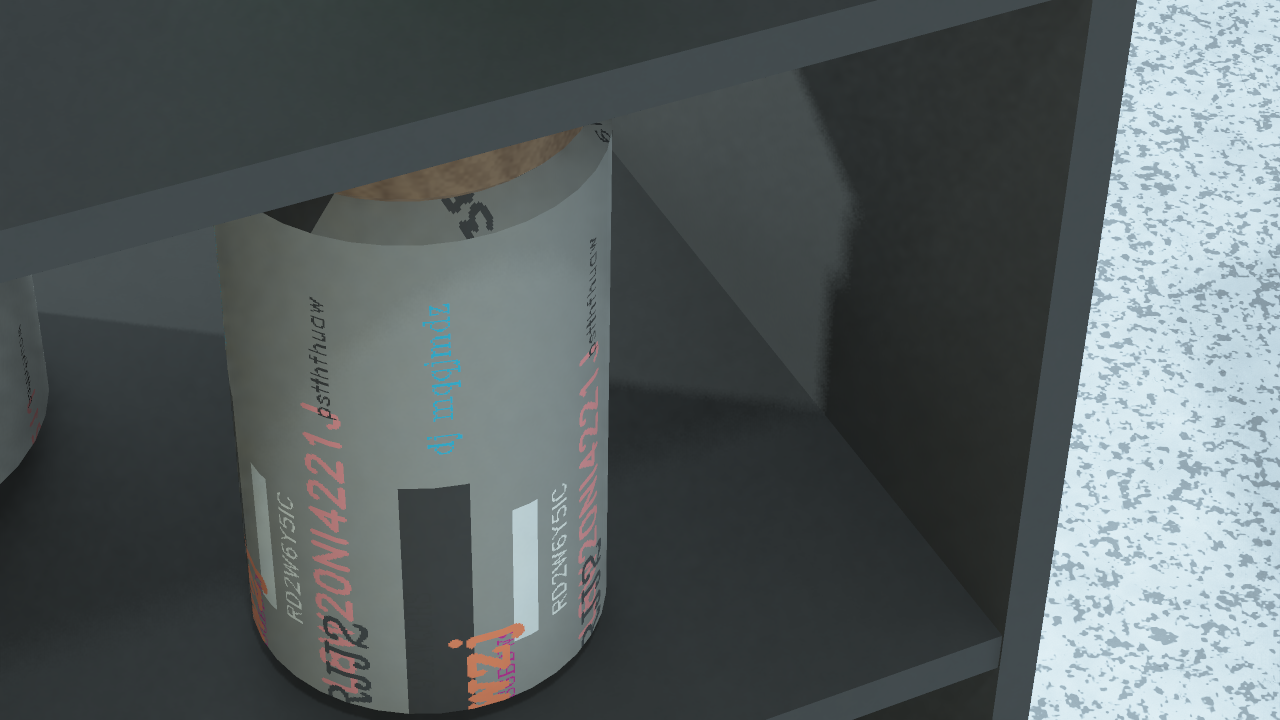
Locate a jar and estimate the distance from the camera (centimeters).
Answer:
[427,423], 47.1 centimeters

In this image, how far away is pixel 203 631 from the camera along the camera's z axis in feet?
1.766

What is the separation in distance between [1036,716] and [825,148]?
56.75 inches

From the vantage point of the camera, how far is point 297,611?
0.510 metres

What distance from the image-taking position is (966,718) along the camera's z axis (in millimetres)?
566

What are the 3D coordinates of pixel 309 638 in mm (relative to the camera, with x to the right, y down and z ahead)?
(-58, 49, 512)

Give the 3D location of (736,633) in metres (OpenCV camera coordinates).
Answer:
(0.018, 0.051, 0.540)

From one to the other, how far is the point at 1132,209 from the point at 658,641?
189.3cm

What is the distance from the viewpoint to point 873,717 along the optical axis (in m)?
0.608

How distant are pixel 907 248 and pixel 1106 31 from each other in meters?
0.087

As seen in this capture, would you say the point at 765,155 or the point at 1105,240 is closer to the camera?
the point at 765,155

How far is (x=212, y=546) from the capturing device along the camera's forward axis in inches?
21.87

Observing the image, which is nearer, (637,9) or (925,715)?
(637,9)

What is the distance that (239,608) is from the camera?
1.781 ft

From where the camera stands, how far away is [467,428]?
474 millimetres

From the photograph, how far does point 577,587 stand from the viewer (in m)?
0.516

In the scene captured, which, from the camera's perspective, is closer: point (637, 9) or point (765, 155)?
point (637, 9)

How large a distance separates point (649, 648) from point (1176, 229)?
1881 millimetres
